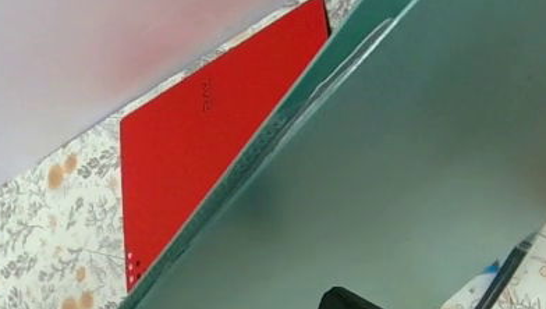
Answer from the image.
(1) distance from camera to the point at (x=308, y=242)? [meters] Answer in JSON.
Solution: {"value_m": 0.182}
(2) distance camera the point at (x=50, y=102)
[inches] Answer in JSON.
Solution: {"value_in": 29.1}
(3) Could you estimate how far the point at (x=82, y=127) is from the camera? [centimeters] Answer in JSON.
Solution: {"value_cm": 82.0}
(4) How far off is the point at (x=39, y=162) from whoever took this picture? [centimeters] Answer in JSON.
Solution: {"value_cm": 88.3}
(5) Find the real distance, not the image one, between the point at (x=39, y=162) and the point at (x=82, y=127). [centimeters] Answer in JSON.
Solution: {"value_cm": 12.1}
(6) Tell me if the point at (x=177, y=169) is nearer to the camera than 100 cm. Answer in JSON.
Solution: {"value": true}
